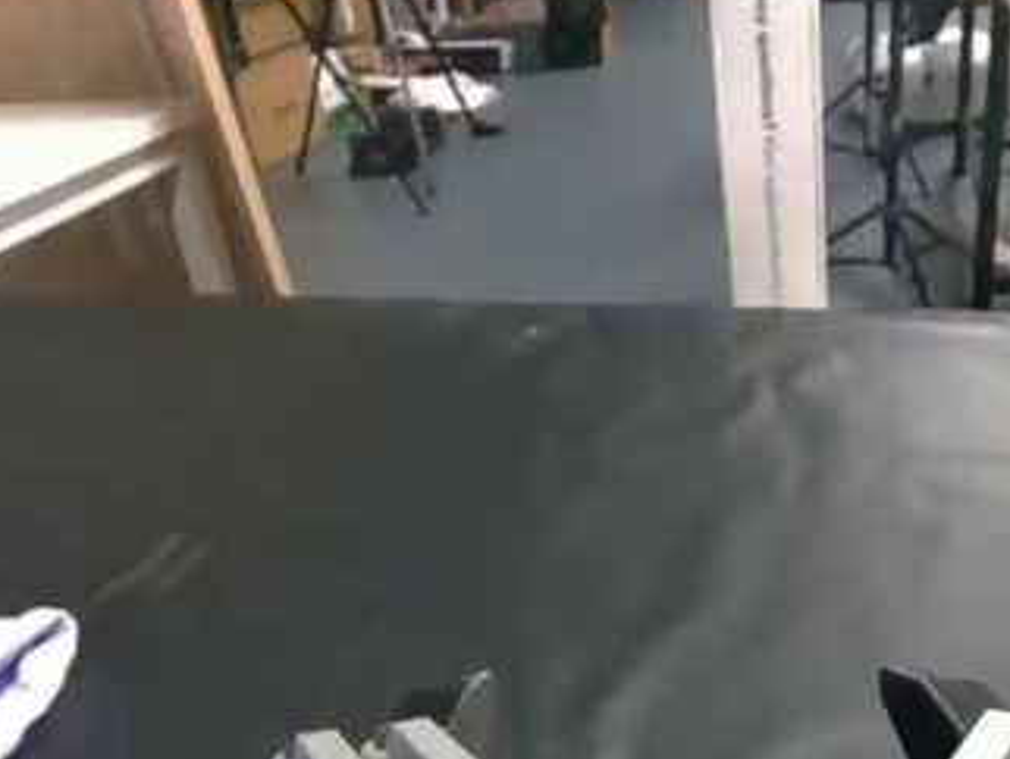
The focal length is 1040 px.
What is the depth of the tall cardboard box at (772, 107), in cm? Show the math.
Physical span ≈ 10.8 cm
Endpoints: (721, 110), (821, 105)
Span in pixels = √((821 - 721)² + (110 - 105)²) = 100 px
Distance from the camera = focal length × physical span / span in pixels = 1040 × 10.8 / 100 = 112.3 cm
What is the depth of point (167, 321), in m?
0.63
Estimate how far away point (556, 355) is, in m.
0.54
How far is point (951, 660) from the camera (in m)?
0.33
